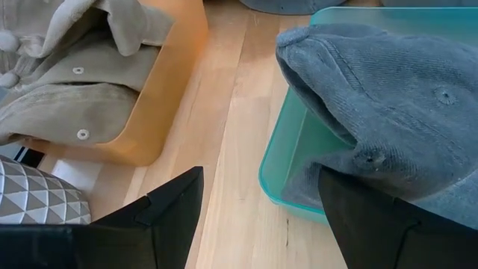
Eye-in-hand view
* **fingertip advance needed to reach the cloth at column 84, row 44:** 14.3 centimeters.
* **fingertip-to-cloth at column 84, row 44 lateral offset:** 15.8 centimeters left.
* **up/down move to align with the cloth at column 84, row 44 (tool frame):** 6.0 centimeters up.
